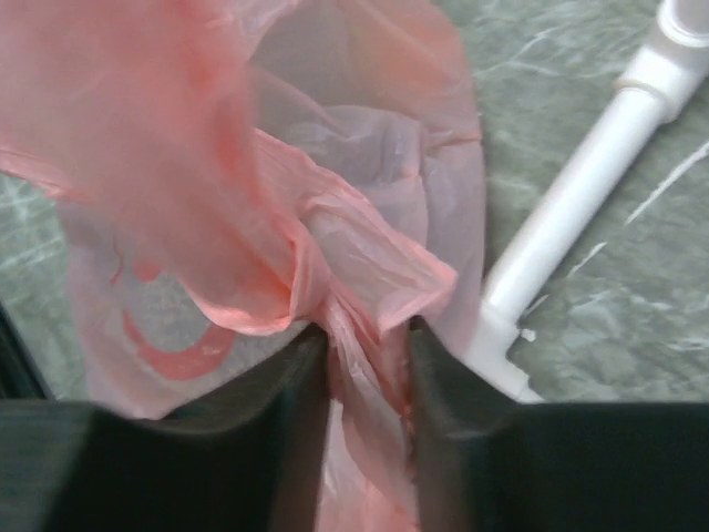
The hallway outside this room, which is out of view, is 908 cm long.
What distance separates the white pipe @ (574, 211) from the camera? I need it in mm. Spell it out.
Two hundred twenty-four millimetres.

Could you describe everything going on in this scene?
A thin, translucent pink plastic bag is bunched up between two dark gripper fingers at the bottom of the view. Behind it is a grey-green surface with pale marble-like veins, and a white pipe-like frame runs diagonally on the right.

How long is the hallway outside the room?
908 cm

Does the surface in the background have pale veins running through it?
Yes, it has pale, marble-like veins.

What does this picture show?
It shows a dark gripper pinching a crumpled pink plastic bag above a grey marbled surface, with a white tube beside it.

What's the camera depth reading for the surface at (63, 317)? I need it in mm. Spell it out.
Three hundred forty-two millimetres.

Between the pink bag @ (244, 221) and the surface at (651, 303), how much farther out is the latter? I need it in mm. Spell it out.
Ninety millimetres.

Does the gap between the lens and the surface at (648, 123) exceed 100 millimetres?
Yes.

